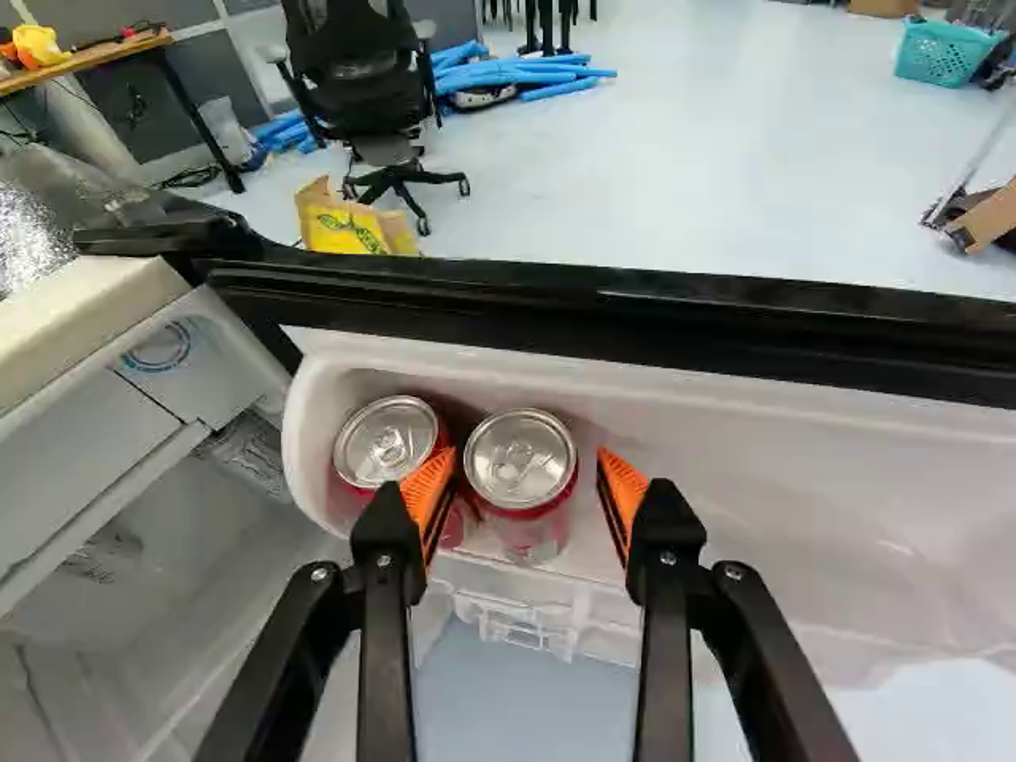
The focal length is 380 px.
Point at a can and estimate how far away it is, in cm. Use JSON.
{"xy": [519, 456], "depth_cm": 18.0}
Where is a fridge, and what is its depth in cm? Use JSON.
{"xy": [831, 421], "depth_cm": 15.3}
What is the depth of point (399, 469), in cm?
18.5
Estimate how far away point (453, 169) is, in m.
2.100
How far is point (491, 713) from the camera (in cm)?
67.1
